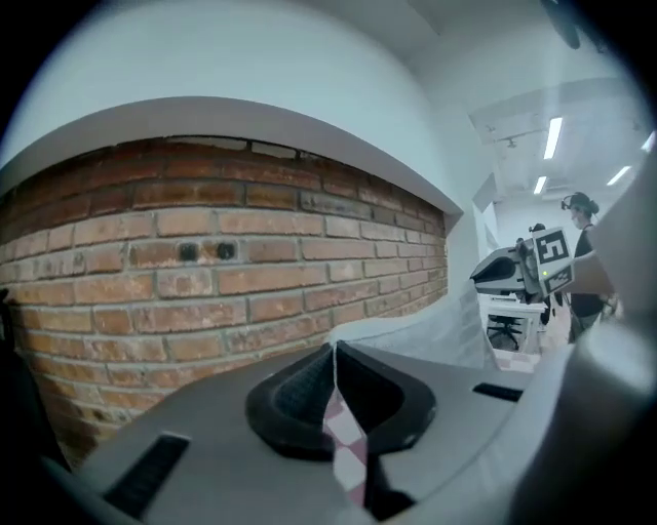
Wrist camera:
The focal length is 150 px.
[request] What is the true 3D distance from point (372,267) to point (204,225)?
[reply] 43.8 centimetres
[request] Tell me the distance between the camera and point (206,288).
[reply] 24.3 centimetres
[request] I'd like to know which is nearer the camera: point (204,225) or point (372,267).
[reply] Point (204,225)
[request] Check whether point (399,140) lies at a greater depth than point (192,264). (yes/no)
[reply] Yes
